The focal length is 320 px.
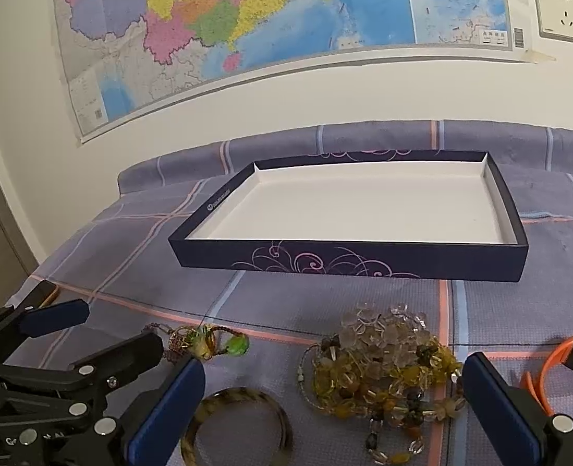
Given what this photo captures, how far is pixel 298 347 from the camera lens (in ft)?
0.617

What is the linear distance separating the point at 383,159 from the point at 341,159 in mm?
51

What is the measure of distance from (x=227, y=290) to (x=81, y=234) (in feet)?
1.224

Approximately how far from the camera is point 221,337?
21.1 centimetres

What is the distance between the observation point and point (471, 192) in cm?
29.1

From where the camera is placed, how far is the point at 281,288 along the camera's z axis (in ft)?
0.792

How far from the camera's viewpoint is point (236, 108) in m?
0.511

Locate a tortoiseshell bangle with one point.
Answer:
[235,441]

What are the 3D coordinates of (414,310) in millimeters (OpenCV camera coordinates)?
(81, 49, 188)

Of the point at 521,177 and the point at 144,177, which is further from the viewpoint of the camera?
the point at 144,177

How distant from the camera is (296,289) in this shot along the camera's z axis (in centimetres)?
23.6

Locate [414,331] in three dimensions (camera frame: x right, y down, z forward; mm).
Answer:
(70, 54, 161)

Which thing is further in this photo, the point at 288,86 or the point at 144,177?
the point at 144,177

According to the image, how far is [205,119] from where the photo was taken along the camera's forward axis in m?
0.544

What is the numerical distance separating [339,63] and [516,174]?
282 millimetres

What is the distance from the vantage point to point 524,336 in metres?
0.142

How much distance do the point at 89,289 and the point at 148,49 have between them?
17.77 inches

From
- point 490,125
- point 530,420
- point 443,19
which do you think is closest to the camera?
point 530,420
